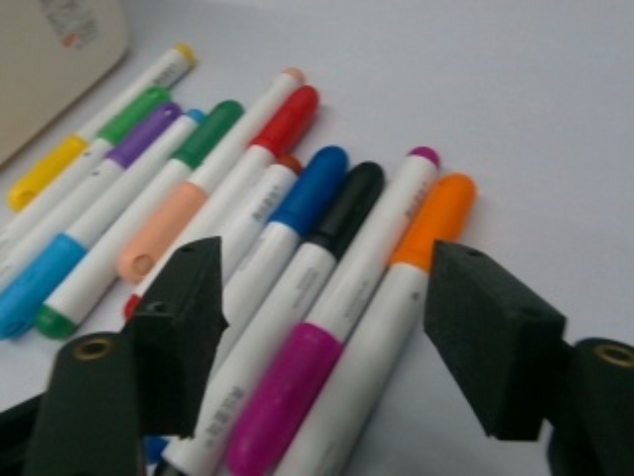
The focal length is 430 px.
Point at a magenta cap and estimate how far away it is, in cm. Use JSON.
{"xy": [282, 401], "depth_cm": 12.7}
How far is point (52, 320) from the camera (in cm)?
16.3
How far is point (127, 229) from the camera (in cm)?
18.0
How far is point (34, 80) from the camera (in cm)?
23.3
